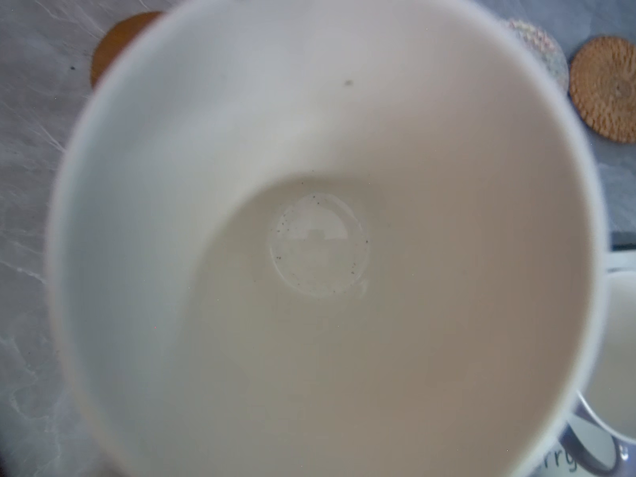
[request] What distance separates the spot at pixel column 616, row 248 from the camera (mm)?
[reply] 237 millimeters from the camera.
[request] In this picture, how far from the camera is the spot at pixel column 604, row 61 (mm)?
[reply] Roughly 267 millimeters from the viewpoint.
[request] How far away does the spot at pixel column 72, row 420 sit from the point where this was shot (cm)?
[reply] Somewhere near 20.7 centimeters.
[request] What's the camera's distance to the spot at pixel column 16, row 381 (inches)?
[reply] Somewhere near 8.2 inches.
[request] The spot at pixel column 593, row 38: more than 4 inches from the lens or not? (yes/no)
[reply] Yes.
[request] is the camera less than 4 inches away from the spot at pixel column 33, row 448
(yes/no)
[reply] No.
